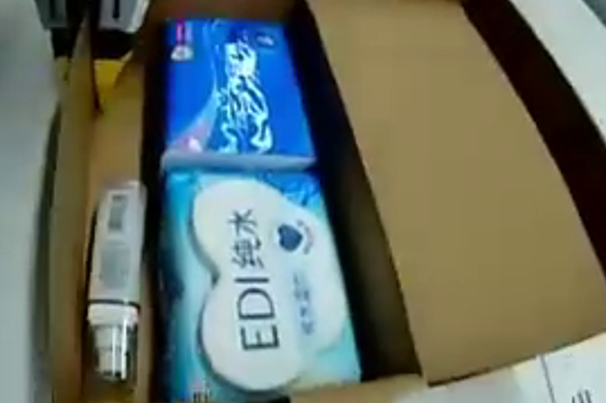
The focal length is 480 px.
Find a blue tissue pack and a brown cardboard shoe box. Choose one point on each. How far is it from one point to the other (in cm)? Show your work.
Blue tissue pack: at (255, 300), depth ≈ 22.4 cm
Brown cardboard shoe box: at (496, 244), depth ≈ 23.7 cm
Gap across the image ≈ 13.0 cm
Depth gap = 23.7 - 22.4 = 1.3 cm
Distance = √(gap across the image² + depth gap²) = √(13.0² + 1.3²) = 13.1 cm
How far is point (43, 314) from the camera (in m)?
0.252
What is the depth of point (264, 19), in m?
0.355
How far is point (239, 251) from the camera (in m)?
0.236
